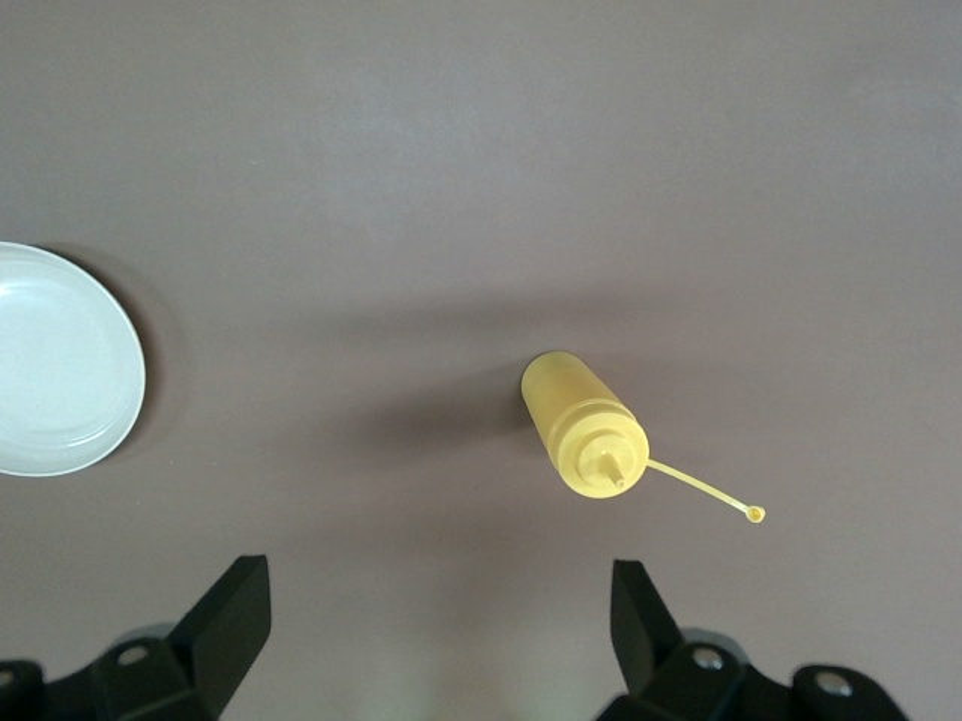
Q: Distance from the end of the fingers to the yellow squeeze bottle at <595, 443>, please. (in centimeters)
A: About 21 cm straight-line.
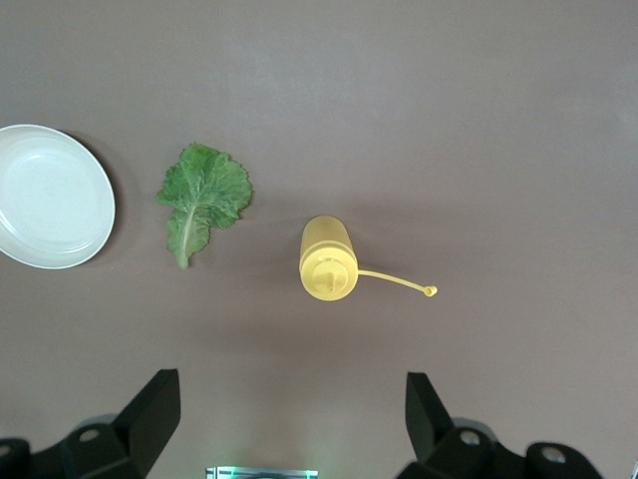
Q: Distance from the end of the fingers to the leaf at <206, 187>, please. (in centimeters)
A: About 42 cm straight-line.
